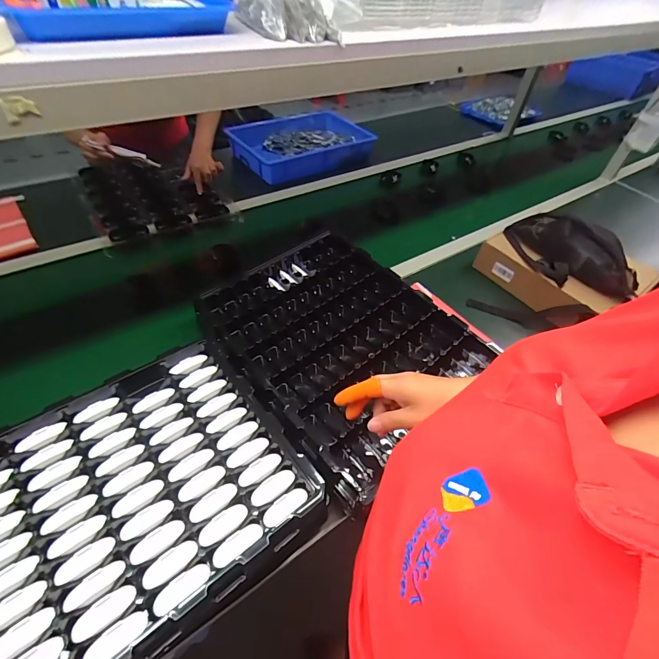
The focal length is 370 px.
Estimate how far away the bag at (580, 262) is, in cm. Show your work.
Opposite edges: (507, 239), (634, 271)
True size ≈ 29.5 cm
Size in pixels = √((634 - 507)² + (271 - 239)²) = 131 px
Depth = focal length × true size / size in pixels = 370 × 29.5 / 131 = 83.3 cm
